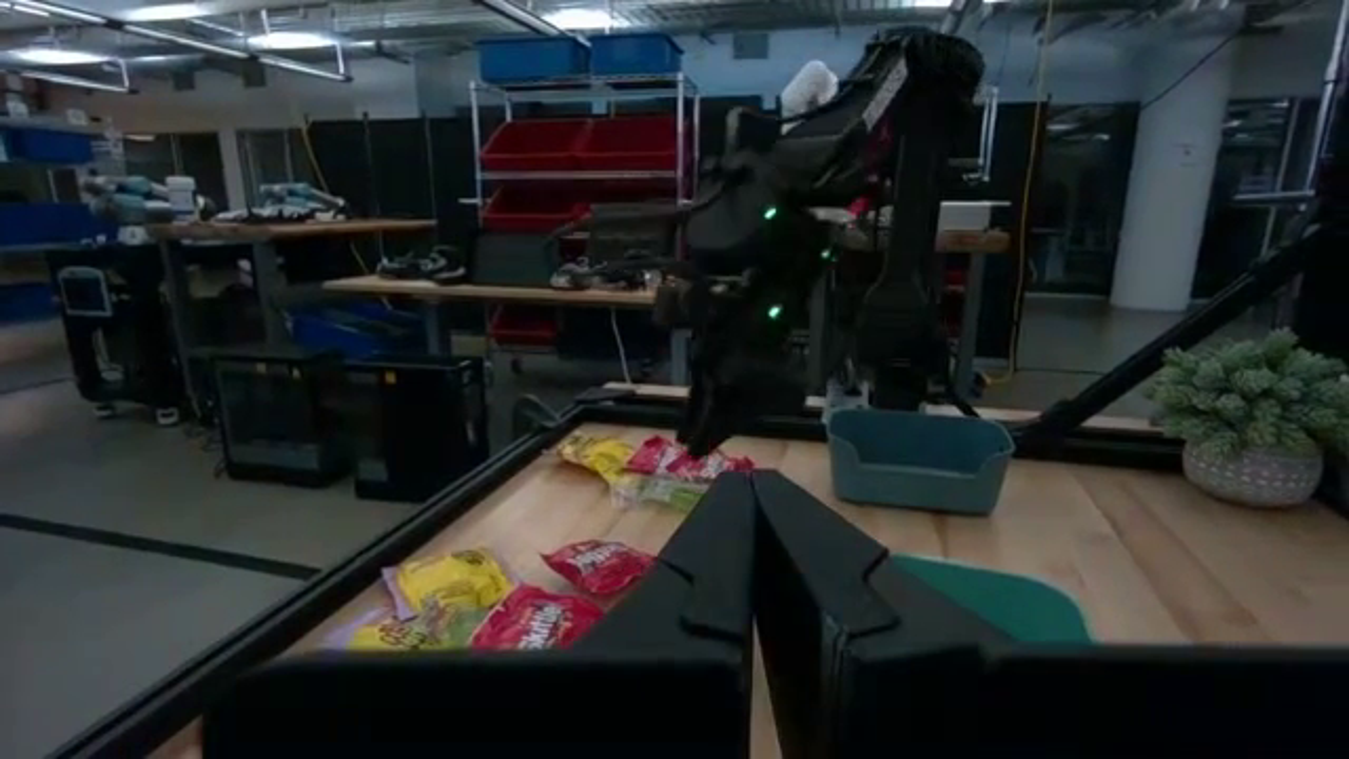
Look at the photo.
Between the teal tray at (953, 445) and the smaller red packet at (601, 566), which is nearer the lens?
the smaller red packet
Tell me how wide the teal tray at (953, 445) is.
Close to 14.0 cm.
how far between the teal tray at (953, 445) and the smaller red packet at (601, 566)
Looks like 36.6 cm.
